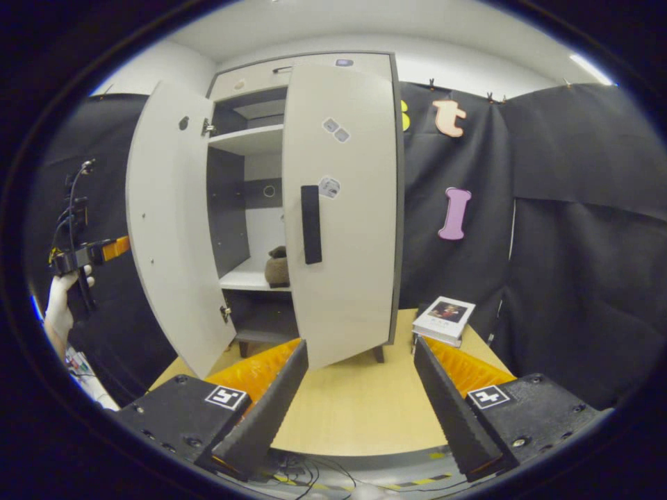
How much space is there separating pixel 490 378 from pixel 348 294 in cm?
41.9

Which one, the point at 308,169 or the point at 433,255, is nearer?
the point at 308,169

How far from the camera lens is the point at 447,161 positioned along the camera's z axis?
38.28 inches

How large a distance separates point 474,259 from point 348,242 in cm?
93.1

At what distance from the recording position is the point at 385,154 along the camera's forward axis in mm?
440

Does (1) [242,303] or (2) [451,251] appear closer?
(1) [242,303]

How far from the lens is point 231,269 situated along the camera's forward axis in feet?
2.237

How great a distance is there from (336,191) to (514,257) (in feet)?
3.800

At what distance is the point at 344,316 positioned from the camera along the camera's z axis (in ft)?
1.612

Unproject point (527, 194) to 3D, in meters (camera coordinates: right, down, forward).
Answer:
(1.014, -0.354, 0.802)

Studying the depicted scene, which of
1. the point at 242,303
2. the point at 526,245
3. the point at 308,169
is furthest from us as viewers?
the point at 526,245

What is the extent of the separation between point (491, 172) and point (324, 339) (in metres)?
1.228

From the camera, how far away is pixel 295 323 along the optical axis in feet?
2.313

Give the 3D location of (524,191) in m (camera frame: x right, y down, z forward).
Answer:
(1.017, -0.377, 0.823)

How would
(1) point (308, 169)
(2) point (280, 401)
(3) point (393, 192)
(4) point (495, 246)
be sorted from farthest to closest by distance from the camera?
(4) point (495, 246), (3) point (393, 192), (1) point (308, 169), (2) point (280, 401)

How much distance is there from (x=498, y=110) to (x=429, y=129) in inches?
23.81

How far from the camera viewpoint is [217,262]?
1.916ft

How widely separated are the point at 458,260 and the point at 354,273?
0.838m

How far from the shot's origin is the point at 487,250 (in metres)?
1.006

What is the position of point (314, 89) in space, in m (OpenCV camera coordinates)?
(-0.053, -0.382, 0.349)

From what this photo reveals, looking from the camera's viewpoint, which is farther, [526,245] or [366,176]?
[526,245]

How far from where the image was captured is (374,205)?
1.513ft

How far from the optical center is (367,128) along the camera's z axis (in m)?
0.410
